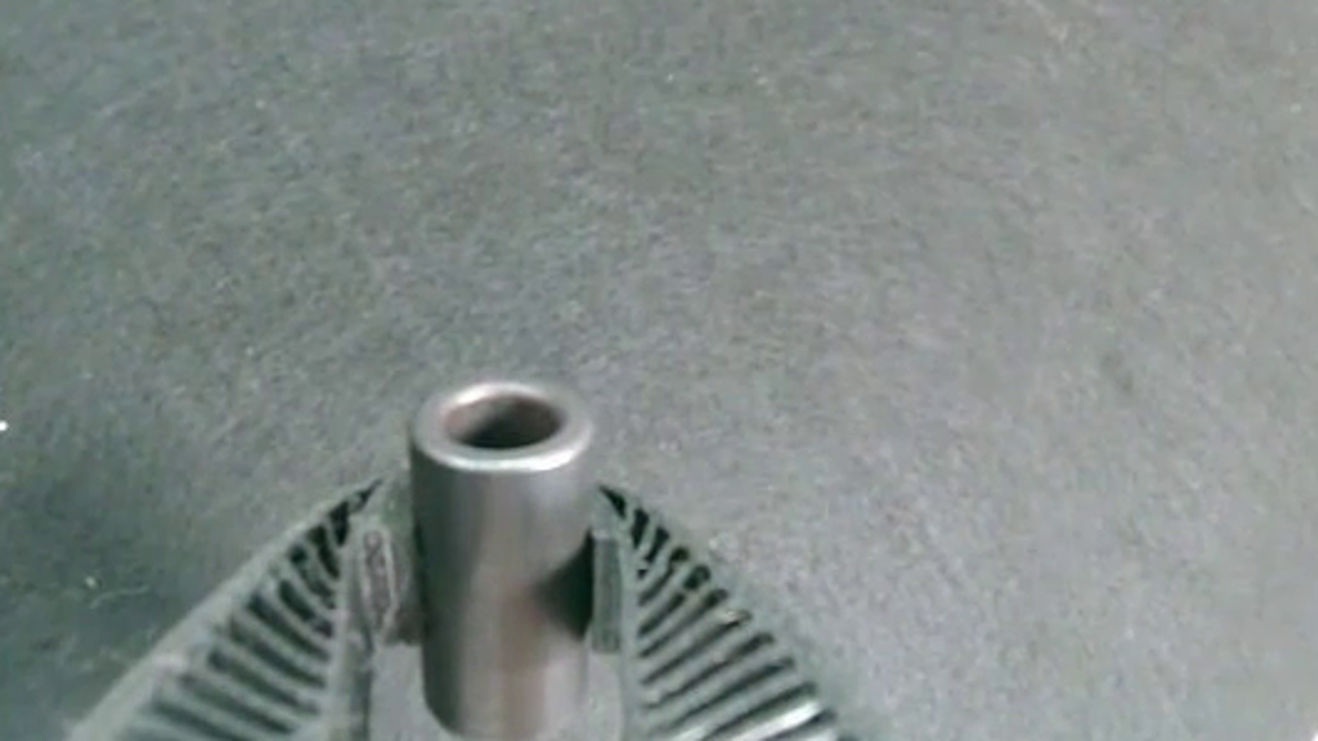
Operator: What's the grasp width for the dark metal sleeve seen at [491, 580] in centimeters? Just the number.
Robot: 1.8
Operator: What's the physical length of the dark metal sleeve seen at [491, 580] in centimeters? Just the number.
Robot: 4.1
